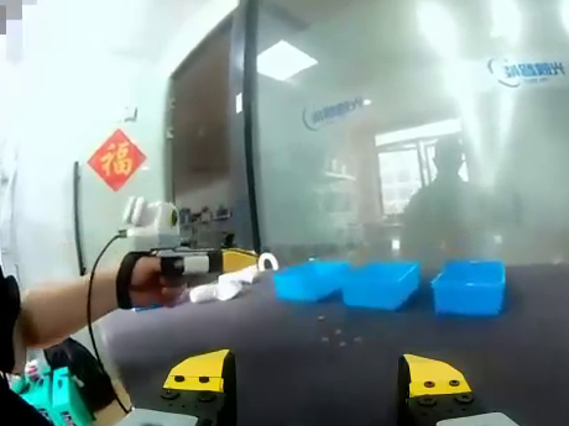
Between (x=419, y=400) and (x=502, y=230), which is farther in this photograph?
(x=502, y=230)

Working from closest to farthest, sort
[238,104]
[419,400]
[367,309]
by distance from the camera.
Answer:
[419,400] → [367,309] → [238,104]

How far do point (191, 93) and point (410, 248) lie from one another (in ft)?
5.455

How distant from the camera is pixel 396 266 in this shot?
52.5 centimetres

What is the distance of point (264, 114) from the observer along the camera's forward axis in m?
1.043

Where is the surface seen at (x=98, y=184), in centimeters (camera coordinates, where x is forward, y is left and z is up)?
(141.4, 124.4, 21.2)

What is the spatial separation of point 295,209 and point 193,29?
158.4 centimetres

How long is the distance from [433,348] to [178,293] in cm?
34.0

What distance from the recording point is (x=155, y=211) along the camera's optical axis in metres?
0.313

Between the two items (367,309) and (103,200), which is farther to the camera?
(103,200)

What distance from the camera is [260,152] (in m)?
1.064

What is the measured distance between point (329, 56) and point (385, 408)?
3.209 ft

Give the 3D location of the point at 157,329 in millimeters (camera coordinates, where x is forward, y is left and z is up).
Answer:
(414, 244, -207)

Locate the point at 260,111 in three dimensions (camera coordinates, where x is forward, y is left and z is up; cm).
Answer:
(105.7, 11.1, 43.1)

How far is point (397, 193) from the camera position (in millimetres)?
685

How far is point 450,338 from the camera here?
245mm

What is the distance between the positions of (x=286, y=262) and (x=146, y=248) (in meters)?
0.729

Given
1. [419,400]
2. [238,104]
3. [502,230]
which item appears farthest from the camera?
[238,104]

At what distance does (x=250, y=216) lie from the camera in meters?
1.051

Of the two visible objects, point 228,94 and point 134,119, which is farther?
point 134,119

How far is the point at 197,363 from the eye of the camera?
3.31 inches

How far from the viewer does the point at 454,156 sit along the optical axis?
566mm

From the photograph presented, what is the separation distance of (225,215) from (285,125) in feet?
2.084
